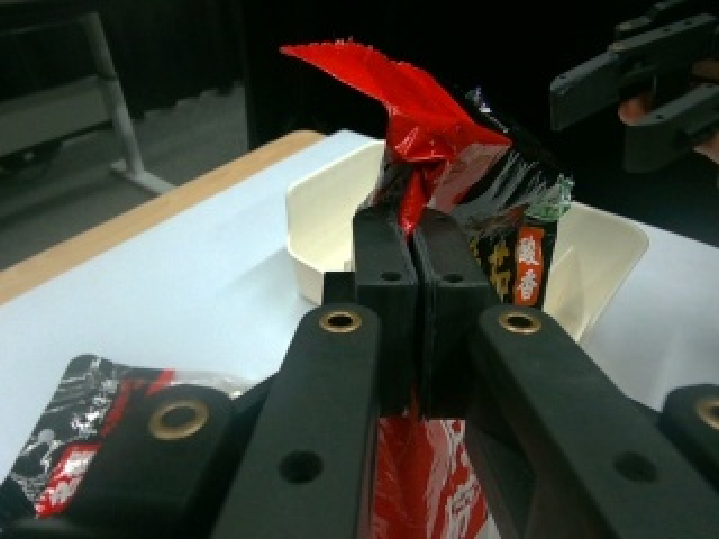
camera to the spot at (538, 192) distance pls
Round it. Close to 14 cm.
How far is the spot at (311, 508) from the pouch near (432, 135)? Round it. 8 cm or so.
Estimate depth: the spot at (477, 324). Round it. About 8 cm.
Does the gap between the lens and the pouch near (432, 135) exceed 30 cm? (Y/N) N
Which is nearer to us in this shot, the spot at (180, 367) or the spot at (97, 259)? Closer: the spot at (180, 367)
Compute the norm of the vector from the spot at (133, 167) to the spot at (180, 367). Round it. Looks like 169 cm.
